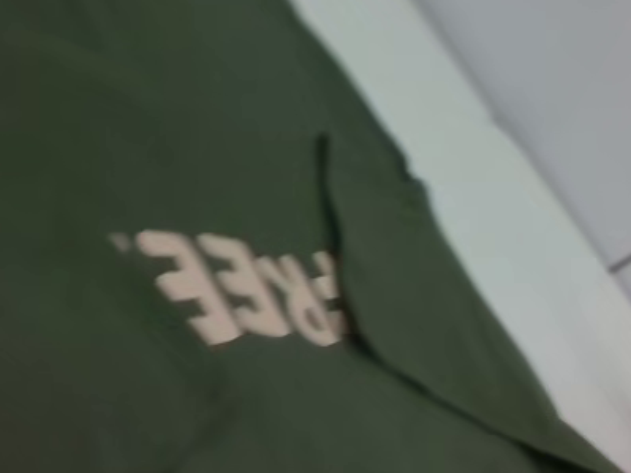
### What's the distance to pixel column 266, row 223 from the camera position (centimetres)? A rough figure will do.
I'd estimate 46 centimeters.

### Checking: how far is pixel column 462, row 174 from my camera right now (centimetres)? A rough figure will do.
About 75 centimeters.

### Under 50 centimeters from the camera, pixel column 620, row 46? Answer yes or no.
no

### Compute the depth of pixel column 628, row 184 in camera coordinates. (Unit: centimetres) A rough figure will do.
Maybe 89 centimeters.

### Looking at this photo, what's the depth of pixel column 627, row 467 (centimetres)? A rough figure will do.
63 centimeters from the camera.

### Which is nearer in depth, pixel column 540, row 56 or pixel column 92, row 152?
Pixel column 92, row 152 is the nearer one.

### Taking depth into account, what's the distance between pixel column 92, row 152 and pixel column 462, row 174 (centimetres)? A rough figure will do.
Around 42 centimeters, point to point.

